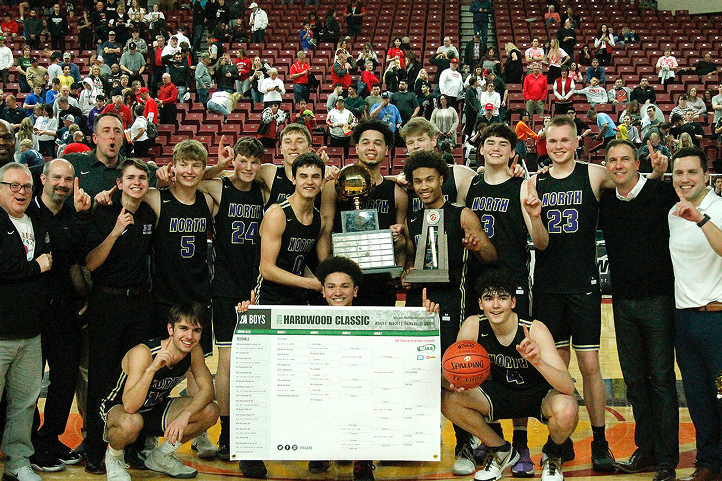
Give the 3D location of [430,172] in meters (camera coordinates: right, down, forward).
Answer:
(0.44, -0.43, 5.01)

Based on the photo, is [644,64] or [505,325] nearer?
[505,325]

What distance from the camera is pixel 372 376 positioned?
15.4ft

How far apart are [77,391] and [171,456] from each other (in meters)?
0.96

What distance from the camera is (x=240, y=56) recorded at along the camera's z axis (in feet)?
57.3

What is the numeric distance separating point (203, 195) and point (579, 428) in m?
3.22

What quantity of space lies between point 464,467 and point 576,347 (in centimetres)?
105

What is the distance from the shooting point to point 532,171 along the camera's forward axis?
14.0 m

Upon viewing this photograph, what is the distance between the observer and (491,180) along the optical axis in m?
5.28

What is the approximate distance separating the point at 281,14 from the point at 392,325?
19.0 meters

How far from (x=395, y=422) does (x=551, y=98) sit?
13.5 metres

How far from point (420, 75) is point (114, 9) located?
907 centimetres

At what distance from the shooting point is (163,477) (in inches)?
194

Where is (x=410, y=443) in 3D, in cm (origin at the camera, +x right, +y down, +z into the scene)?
(29, 120, 468)

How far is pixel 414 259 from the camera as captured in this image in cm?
516

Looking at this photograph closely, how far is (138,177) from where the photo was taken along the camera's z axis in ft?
16.3

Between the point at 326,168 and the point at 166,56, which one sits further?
the point at 166,56

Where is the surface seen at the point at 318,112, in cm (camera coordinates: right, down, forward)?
(-88, -266, 1650)

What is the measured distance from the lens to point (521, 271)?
5.14m

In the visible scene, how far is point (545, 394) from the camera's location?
4848 millimetres

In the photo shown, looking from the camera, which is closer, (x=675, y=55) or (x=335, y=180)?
(x=335, y=180)
